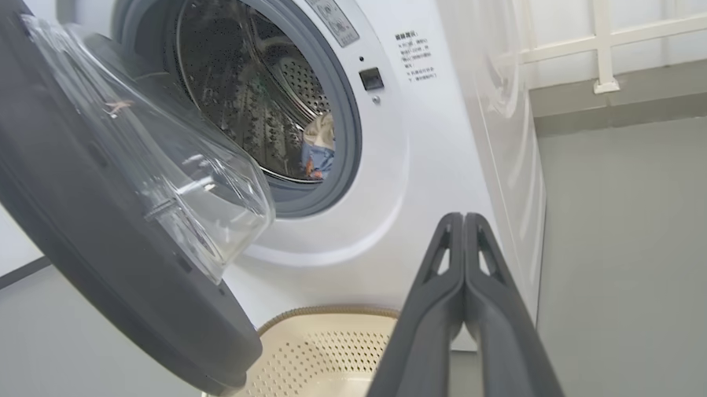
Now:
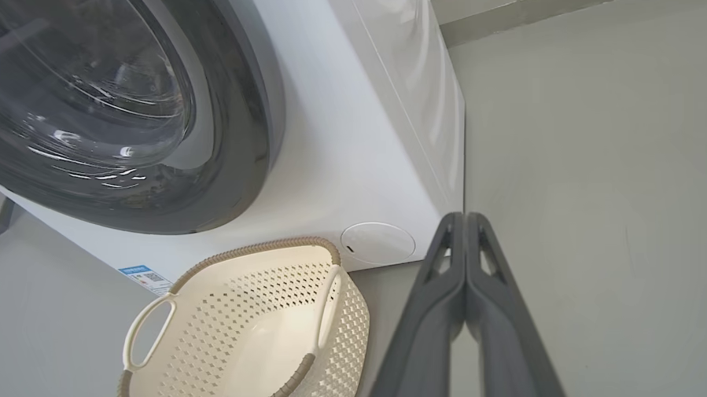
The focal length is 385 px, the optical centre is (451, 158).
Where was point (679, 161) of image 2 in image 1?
out of view
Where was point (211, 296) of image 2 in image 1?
[287, 346]
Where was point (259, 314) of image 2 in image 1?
[324, 372]
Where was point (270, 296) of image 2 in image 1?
[339, 357]
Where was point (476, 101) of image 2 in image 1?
[557, 196]
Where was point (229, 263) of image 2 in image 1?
[311, 318]
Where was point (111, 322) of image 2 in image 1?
hidden
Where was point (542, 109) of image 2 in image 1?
[626, 217]
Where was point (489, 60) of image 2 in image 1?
[572, 157]
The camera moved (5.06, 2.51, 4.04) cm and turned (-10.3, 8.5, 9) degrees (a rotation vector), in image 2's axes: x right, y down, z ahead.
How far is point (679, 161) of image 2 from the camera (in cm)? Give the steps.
Same point in image 1: out of view, so can't triangulate
Depth by eye ≈ 54.2 cm
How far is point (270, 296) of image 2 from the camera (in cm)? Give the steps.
Same point in image 1: (339, 357)
Lens distortion: small
Corrected for the turn = (339, 357) rotated by (10.3, -8.5, -9) degrees = (313, 302)
Parallax in x = 313 − 270 = 43 px
Pixels from centre = 313 − 451 = -138 px
Depth = (focal length × move right − pixels from centre × move ahead) ÷ parallax = (385 × 5.06 − (-138) × 4.04) ÷ 43 = (1948.1 − (-557.52)) ÷ 43 = 2505.62 ÷ 43 = 58.3 cm
